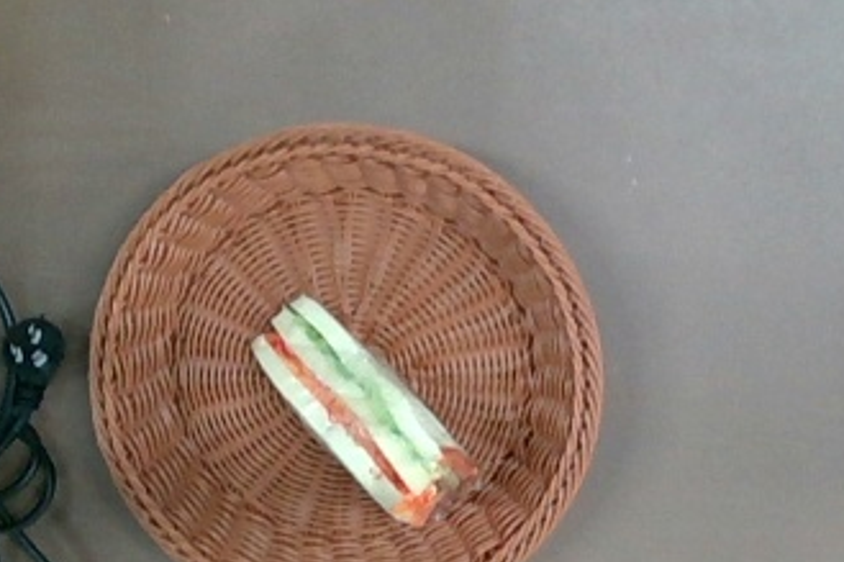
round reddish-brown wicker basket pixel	[211, 355]
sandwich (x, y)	[365, 409]
